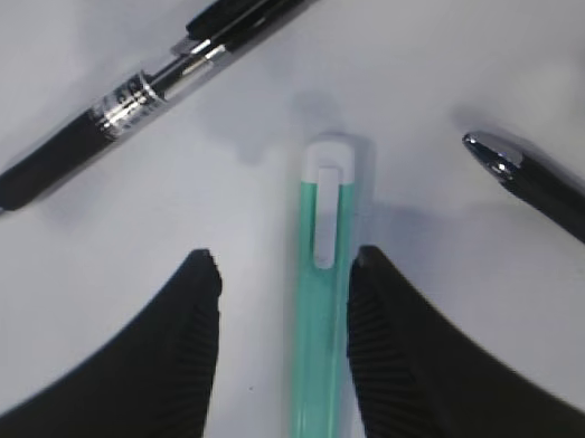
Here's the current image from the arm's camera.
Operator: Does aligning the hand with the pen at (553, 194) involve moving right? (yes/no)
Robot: Yes
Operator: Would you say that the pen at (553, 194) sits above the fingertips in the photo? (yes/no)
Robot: Yes.
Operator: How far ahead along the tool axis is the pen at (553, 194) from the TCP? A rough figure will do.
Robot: Looking down the gripper's axis, the fingertips are behind the pen at (553, 194) by 0.03 m.
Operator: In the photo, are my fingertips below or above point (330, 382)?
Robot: The fingertips appear above point (330, 382) in the photo.
